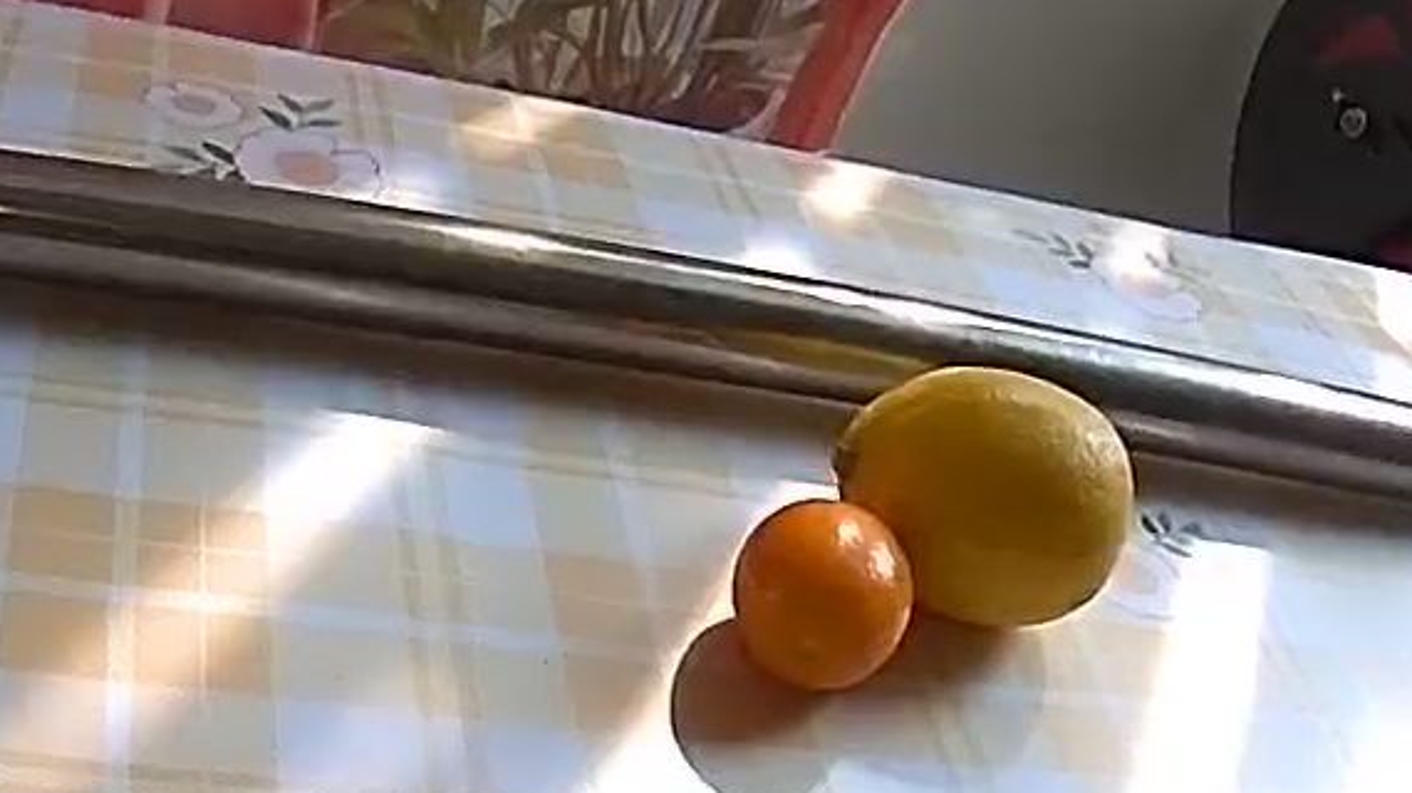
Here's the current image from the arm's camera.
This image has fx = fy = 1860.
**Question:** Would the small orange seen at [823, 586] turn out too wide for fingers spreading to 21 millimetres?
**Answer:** Yes

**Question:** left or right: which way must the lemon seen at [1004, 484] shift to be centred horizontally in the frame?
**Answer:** left

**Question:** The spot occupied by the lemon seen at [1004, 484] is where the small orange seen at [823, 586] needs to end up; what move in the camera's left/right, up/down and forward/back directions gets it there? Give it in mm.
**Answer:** 40 to the right, 21 up, 23 forward

